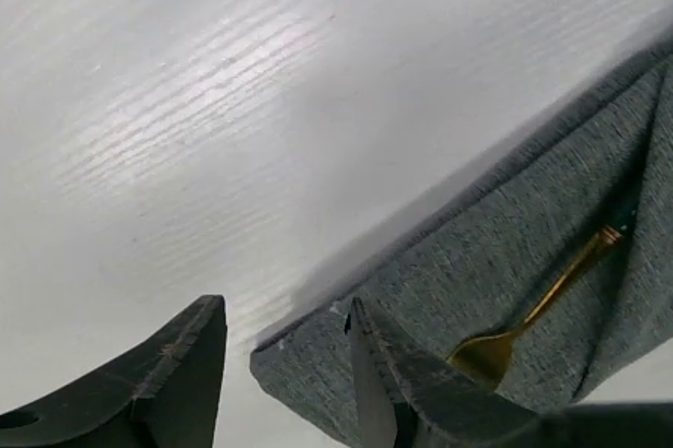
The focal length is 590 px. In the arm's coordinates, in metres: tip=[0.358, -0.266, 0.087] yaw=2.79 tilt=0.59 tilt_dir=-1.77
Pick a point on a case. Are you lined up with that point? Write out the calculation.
Case: at (667, 161)
Where the gripper would land: (312, 229)
Error right in the image ≈ 0.110 m
Error up in the image ≈ 0.030 m
Image right, in the arm's axes = (cos(yaw), sin(yaw)) = (cos(2.79), sin(2.79)) = (-0.939, 0.344)
Image up, in the arm's axes = (-sin(yaw), cos(yaw)) = (-0.344, -0.939)
Move = error right × image right + error up × image up = 0.110 × (-0.939, 0.344) + 0.030 × (-0.344, -0.939) = (-0.114, 0.010) m
Target = tip + move = (0.358, -0.266) + (-0.114, 0.010) = (0.244, -0.256) m
Length of the move = √((-0.114)² + 0.010²) = 0.114 m
Lined up (within 0.02 m)? 0.114 ≥ 0.02, so no
